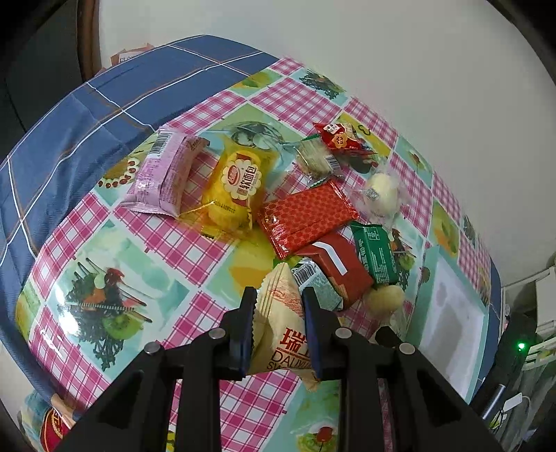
Which of these is closer to the viewer: the patterned tablecloth near (139, 250) or the green box near (377, 253)?
The patterned tablecloth.
Tell me if the yellow bread packet near (236, 187) is farther away than the red patterned packet near (305, 215).
No.
how far is it the green box near (377, 253) to the cream Daliyuan packet near (281, 327)
Approx. 6.8 in.
